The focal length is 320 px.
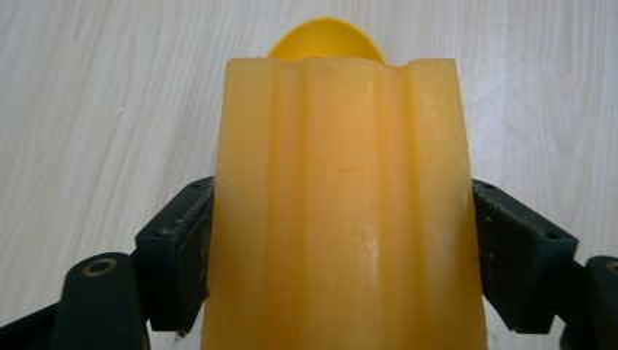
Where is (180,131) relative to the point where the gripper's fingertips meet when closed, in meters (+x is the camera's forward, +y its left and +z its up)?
(0.108, 0.100, 0.038)

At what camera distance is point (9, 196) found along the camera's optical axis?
22.6 centimetres

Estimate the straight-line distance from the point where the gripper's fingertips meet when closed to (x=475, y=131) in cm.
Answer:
13.4

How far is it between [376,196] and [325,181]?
1.3 centimetres

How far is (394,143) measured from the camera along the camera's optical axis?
3.23 inches

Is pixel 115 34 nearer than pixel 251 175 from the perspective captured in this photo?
No

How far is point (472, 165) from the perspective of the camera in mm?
196

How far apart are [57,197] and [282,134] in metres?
0.22

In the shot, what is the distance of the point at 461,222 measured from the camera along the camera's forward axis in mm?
78

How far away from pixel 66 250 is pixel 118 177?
0.195 feet

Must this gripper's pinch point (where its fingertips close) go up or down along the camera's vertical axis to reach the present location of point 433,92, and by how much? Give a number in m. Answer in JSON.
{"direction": "up", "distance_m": 0.030}

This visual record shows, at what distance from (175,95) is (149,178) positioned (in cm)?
6.2

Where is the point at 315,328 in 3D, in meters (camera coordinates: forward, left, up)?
(0.072, -0.001, -0.035)

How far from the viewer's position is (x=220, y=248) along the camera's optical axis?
0.257 ft

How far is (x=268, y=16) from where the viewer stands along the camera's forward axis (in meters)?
0.23

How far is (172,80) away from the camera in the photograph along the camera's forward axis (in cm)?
23.0

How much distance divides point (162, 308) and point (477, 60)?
22.7 cm

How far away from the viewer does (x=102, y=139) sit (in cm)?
22.6

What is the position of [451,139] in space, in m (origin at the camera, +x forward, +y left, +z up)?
(0.082, -0.037, 0.009)

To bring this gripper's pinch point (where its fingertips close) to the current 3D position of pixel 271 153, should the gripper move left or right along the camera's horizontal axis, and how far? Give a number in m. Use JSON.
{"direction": "left", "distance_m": 0.019}

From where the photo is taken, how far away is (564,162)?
191 mm

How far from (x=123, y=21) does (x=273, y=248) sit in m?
0.26

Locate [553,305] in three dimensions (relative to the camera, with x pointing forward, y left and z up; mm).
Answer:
(67, -52, -28)

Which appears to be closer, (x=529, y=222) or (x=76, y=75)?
(x=529, y=222)
